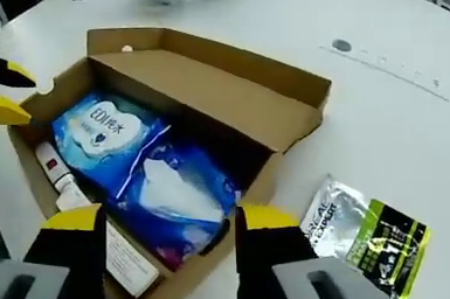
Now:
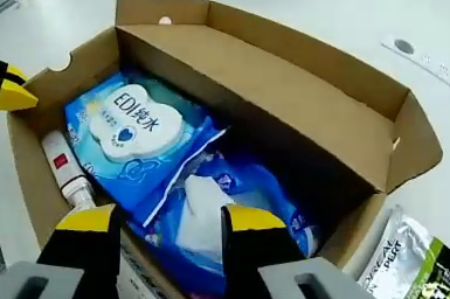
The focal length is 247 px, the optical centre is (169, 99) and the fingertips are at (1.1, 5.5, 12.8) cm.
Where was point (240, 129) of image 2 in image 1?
[182, 124]
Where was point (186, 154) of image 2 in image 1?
[143, 145]
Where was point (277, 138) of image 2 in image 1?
[206, 127]
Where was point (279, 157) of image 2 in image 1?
[215, 142]
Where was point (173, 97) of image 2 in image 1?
[133, 107]
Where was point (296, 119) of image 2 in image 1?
[221, 114]
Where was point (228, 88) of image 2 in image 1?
[172, 97]
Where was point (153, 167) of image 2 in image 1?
[121, 158]
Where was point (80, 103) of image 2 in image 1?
[63, 119]
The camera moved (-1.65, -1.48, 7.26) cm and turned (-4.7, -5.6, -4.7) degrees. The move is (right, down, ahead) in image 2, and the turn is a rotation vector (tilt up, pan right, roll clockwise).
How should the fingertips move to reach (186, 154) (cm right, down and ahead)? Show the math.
In image 1: (143, 145)
Lens distortion: small
Without the rotation = (143, 145) rotated by (4.7, 5.6, 4.7) degrees = (165, 123)
Parallax in y = 123 - 154 = -31 px
Pixels from centre = 123 - 99 = 24 px
Depth = (focal length * move down - pixels from centre * move ahead) / parallax = (247 * (-1.48) - 24 * 7.26) / (-31) = (-365.56 - 174.24) / (-31) = -539.8 / (-31) = 17.4 cm
Right of the camera = (x - centre x) * depth / focal length = (186 - 169) * 17.4 / 247 = 1.2 cm
Down from the camera = (y - centre y) * depth / focal length = (154 - 99) * 17.4 / 247 = 3.9 cm
Offset = (right, down, depth) - fingertips = (1.2, 3.9, 17.4) - (1.1, 5.5, 12.8) = (0.1, -1.6, 4.6) cm
Between the fingers? no
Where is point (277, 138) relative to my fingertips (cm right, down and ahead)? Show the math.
In image 1: (206, 127)
Lens distortion: too large to triangulate
Depth by eye ≈ 14.0 cm
Right of the camera ≈ 6.6 cm
Down from the camera ≈ 2.4 cm
Offset = (right, down, depth) - fingertips = (6.6, 2.4, 14.0) - (1.1, 5.5, 12.8) = (5.5, -3.1, 1.2) cm
Between the fingers? no
